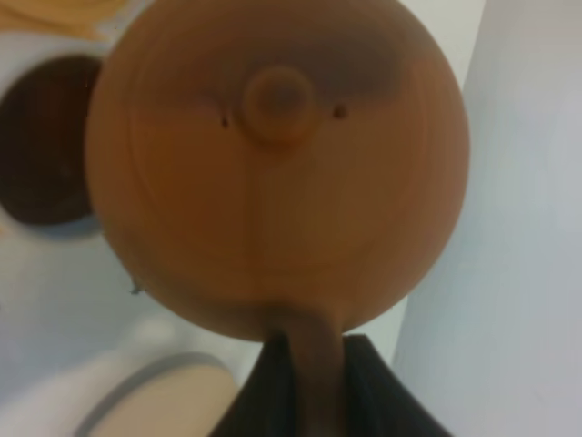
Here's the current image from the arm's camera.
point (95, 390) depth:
225 mm
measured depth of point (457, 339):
478 mm
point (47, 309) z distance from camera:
199 mm
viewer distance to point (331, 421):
97 mm
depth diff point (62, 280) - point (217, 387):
-82 mm
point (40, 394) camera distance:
205 mm
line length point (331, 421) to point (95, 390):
158 mm
